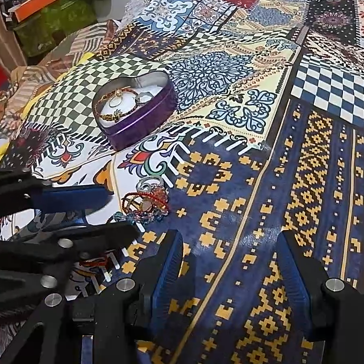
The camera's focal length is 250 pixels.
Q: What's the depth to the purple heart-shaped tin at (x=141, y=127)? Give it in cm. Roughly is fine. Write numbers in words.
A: twenty-six centimetres
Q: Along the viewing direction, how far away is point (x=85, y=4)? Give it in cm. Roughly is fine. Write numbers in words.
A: one hundred thirty centimetres
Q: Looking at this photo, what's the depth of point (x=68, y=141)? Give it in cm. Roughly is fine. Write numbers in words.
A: twenty-nine centimetres
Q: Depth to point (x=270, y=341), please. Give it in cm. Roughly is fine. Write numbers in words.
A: ten centimetres
